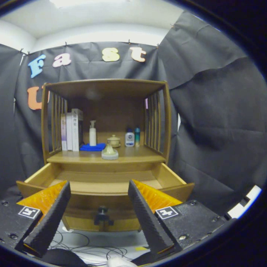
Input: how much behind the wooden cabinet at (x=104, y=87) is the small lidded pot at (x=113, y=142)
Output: about 18.8 cm
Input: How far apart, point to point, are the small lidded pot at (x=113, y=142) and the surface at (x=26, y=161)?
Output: about 101.9 cm
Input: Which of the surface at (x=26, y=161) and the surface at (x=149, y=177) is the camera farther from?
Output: the surface at (x=26, y=161)
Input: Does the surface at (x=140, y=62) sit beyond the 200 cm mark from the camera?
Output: no
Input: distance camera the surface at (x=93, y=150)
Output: about 63.0 cm
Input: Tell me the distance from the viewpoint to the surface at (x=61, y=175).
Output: about 46.6 cm
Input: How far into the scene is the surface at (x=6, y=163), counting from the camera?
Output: about 57.6 cm
